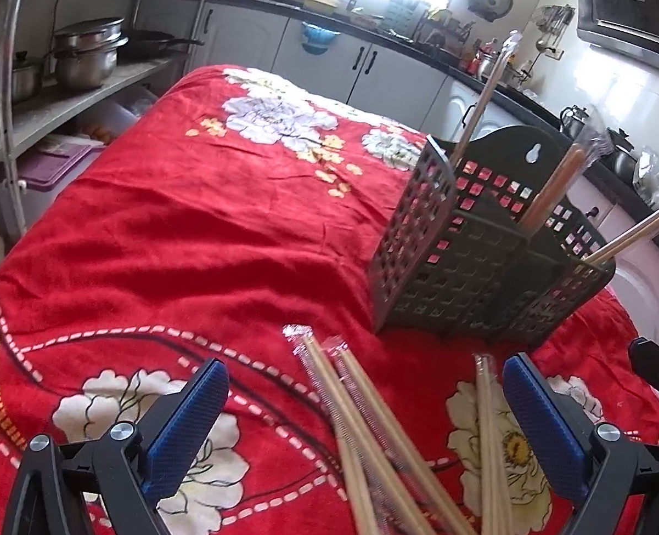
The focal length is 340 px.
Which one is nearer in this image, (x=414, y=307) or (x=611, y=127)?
(x=414, y=307)

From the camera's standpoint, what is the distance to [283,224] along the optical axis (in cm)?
26.9

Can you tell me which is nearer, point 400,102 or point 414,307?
point 414,307

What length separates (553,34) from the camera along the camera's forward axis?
4.292 feet

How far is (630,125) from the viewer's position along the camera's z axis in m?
0.879

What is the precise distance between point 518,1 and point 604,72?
92.5cm

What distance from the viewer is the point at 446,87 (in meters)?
1.428

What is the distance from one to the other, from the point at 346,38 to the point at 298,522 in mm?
1677

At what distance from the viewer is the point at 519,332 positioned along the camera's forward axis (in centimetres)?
25.7

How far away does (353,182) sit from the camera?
1.212 feet

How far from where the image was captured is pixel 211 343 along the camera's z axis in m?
0.185

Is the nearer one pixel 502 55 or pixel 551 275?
pixel 502 55

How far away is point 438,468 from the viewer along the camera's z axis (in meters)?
0.164

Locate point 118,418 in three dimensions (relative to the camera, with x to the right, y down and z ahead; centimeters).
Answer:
(-10.6, 7.3, 13.2)

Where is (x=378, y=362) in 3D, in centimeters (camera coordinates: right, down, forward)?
(3.1, 6.1, 21.1)

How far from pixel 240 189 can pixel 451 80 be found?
1528mm

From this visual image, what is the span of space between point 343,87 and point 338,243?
1479mm
